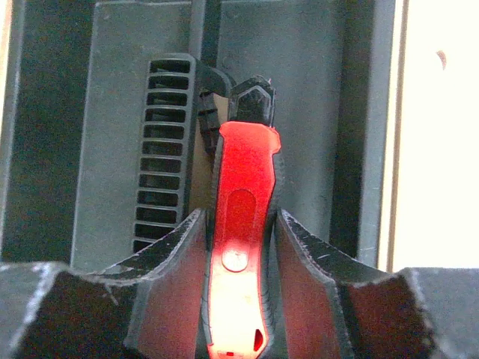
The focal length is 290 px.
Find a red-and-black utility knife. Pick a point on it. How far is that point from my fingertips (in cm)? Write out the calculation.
Where the fingertips would meet: at (240, 214), depth ≈ 14.9 cm
Red-and-black utility knife: at (236, 313), depth ≈ 12.6 cm
Forward = object depth - fingertip depth = 12.6 - 14.9 = -2.3 cm
Right of the fingertips ≈ -0.1 cm
Down from the fingertips ≈ 4.0 cm
Distance = sqrt(forward^2 + right^2 + down^2) = sqrt((-2.3)^2 + (-0.1)^2 + 4.0^2) = 4.6 cm
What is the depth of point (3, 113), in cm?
16.4
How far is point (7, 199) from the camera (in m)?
0.165
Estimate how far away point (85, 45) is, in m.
0.208
